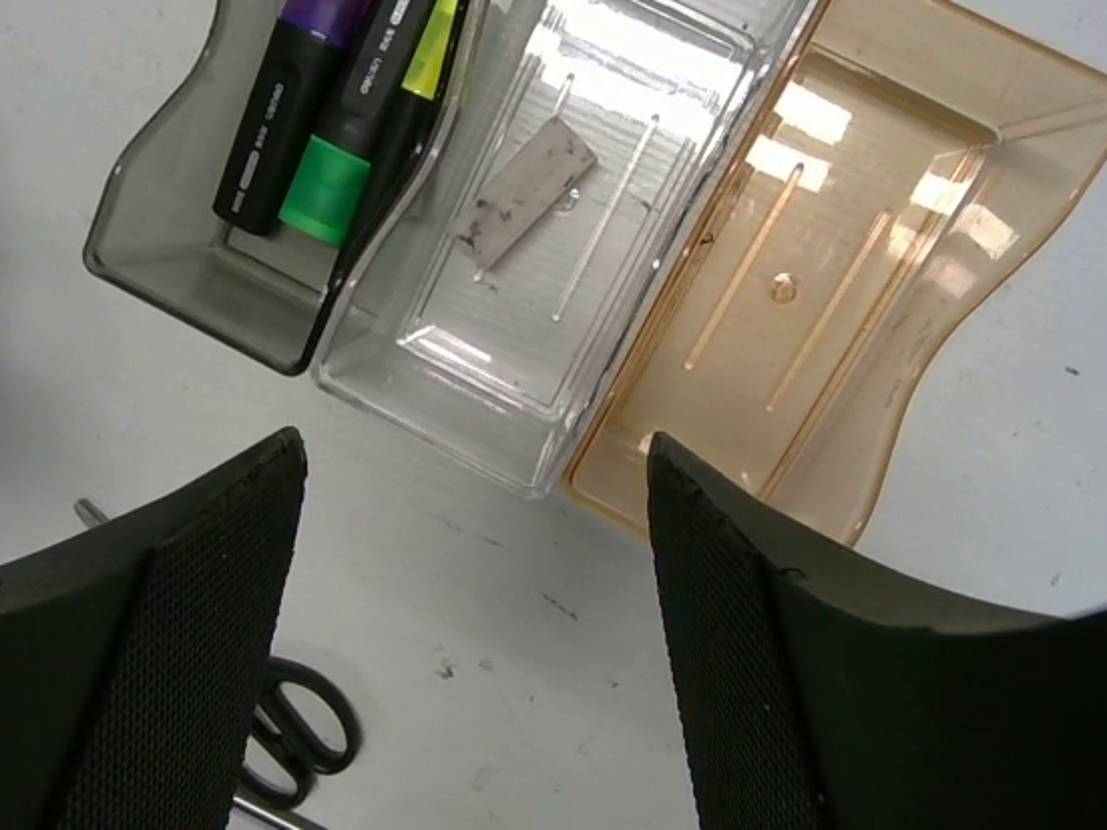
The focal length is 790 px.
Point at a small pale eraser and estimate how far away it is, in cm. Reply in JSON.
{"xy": [549, 165], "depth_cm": 26.6}
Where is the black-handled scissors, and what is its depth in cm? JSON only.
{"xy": [302, 754], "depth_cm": 32.8}
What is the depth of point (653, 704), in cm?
30.4
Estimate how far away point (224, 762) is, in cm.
10.7
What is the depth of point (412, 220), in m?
0.287
